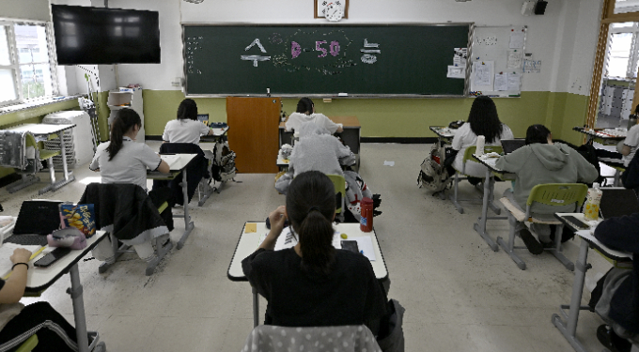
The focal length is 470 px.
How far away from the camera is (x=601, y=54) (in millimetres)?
7147

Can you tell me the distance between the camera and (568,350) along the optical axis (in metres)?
2.72

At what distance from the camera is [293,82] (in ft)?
25.7

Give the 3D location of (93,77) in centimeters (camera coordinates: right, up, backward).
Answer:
(-357, 156, -739)

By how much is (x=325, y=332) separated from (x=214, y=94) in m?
6.84

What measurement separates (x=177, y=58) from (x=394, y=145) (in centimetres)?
396

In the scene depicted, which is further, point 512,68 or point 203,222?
point 512,68

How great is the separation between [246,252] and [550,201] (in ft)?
7.97

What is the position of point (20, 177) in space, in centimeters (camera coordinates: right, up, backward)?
(-387, -2, -604)

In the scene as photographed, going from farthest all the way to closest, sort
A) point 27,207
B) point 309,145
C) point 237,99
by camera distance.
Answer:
point 237,99 → point 309,145 → point 27,207

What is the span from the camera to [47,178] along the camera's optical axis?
607 cm

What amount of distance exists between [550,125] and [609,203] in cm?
583

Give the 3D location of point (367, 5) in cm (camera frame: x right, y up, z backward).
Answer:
(78, 275, -758)

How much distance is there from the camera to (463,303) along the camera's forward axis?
3195mm

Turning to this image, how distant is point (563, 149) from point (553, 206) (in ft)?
1.43

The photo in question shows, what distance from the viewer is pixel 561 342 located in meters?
2.79

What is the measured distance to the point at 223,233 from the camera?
4378 millimetres

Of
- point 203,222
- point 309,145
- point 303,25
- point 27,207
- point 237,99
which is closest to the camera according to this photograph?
point 27,207

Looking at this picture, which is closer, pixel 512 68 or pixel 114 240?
pixel 114 240

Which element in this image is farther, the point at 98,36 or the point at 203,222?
the point at 98,36

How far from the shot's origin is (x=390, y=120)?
8.17 m

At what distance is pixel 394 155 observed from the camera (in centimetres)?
746

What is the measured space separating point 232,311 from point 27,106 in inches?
186
